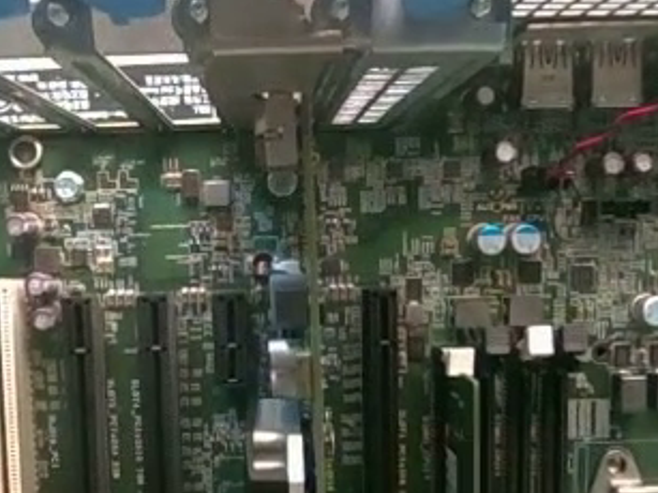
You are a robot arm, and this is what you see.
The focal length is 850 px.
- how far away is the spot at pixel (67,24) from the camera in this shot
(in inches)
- 4.8 inches.
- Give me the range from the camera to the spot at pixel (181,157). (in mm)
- 232 millimeters.
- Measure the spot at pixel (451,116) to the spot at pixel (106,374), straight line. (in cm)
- 11.9 centimeters.
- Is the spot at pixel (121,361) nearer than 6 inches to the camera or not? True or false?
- False.
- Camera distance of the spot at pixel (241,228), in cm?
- 23.3 centimeters.
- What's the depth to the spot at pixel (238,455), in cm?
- 23.5 centimeters.
